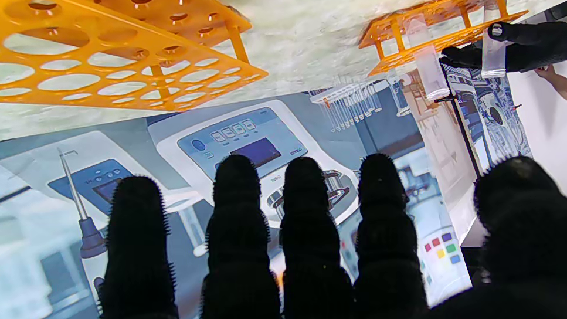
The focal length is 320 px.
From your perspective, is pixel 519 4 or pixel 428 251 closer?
pixel 519 4

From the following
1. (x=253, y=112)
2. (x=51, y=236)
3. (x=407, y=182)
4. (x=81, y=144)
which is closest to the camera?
(x=51, y=236)

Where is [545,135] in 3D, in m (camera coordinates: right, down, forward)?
(2.868, -0.266, 3.249)

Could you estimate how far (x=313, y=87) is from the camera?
740mm

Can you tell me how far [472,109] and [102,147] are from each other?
1824 mm

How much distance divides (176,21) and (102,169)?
438 millimetres

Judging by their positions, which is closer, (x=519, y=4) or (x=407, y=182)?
(x=519, y=4)

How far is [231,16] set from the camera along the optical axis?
262 millimetres

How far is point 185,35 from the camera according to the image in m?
0.270

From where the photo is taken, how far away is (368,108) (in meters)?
1.262

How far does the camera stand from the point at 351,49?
1.721 feet

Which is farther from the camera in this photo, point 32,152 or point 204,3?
point 32,152

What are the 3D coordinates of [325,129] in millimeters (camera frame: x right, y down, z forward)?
(142, -98, 1049)

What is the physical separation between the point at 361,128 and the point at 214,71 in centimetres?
101.6

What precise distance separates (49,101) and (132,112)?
11.70 inches

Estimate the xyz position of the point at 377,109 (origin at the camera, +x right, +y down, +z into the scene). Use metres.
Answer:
(0.387, -0.202, 1.275)

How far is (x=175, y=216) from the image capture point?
0.640 meters

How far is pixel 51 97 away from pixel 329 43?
1.125ft

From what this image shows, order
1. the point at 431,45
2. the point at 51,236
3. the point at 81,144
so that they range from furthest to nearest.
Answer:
the point at 81,144 > the point at 51,236 > the point at 431,45

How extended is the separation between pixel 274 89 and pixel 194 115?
213 millimetres

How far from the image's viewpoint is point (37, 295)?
49.3cm

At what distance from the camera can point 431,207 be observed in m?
1.313

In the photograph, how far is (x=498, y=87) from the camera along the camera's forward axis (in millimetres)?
2522
